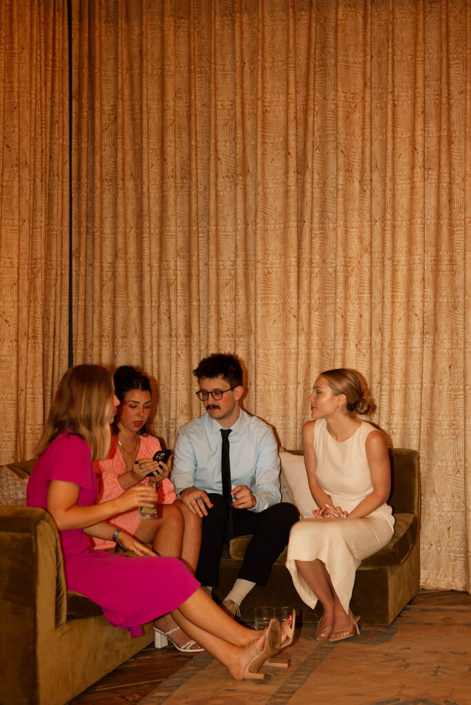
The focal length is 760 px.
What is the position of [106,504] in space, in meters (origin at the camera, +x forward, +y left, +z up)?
(2.63, 0.45, -0.53)

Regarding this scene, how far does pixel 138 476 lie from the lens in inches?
130

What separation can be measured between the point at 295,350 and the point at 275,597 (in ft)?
4.77

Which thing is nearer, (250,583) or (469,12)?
(250,583)

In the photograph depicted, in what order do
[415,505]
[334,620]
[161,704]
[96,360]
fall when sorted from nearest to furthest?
[161,704] < [334,620] < [415,505] < [96,360]

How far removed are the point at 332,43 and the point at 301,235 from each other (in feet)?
3.60

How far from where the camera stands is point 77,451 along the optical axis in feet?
8.60

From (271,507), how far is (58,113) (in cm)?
266

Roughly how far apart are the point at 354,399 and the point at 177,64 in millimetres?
2314

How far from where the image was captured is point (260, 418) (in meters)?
4.18

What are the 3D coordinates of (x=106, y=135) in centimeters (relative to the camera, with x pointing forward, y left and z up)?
(461, 79, 132)

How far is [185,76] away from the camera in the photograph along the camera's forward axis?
14.7 feet

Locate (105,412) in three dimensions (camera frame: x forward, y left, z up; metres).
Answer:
(2.72, 0.47, -0.21)

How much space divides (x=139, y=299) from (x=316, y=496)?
67.3 inches

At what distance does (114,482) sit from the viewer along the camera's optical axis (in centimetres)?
341

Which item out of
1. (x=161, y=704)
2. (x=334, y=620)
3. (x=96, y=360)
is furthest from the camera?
(x=96, y=360)

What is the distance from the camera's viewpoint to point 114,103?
4.60 meters

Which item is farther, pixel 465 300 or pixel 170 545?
pixel 465 300

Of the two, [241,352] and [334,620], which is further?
[241,352]

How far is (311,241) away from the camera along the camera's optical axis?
4.32m

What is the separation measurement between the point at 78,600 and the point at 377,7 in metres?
3.51

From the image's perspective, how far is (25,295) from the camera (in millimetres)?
4262

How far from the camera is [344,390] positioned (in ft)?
11.8
